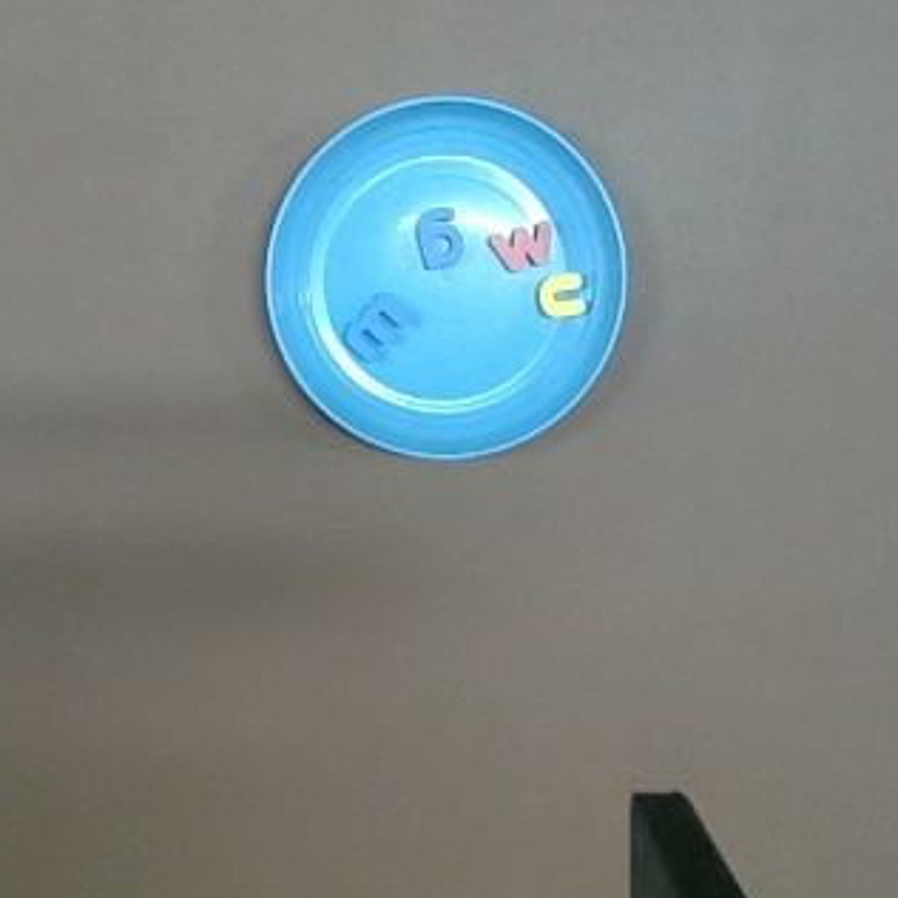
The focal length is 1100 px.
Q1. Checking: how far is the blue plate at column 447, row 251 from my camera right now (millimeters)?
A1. approximately 618 millimeters

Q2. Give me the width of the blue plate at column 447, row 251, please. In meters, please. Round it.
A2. approximately 0.20 meters

